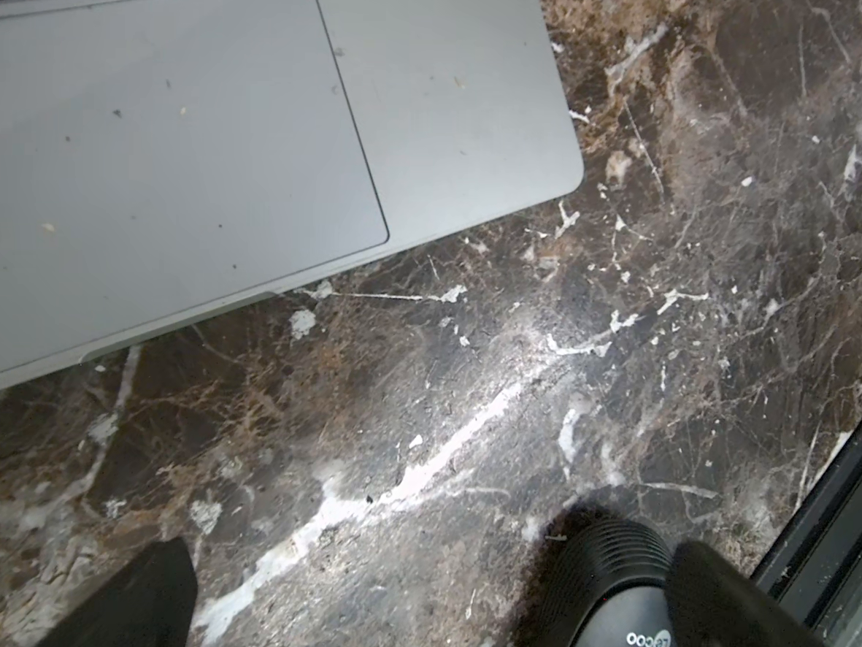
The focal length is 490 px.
I want to add a text label beside the trackpad on its side facing the gripper. Should it go to the left or right of the trackpad?
right
Suppose the picture is shown in a mirror. Does the trackpad then appear on the right?
yes
